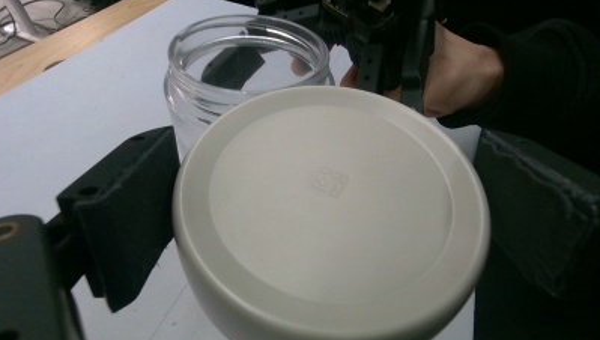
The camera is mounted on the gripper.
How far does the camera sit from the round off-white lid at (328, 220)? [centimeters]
8 cm.
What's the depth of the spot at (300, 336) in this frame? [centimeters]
6 cm.
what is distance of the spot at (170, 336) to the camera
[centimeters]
21 cm.
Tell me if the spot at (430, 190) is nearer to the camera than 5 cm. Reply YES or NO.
NO.
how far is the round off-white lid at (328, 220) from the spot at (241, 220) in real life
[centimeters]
2 cm.
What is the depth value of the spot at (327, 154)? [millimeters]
87 mm.
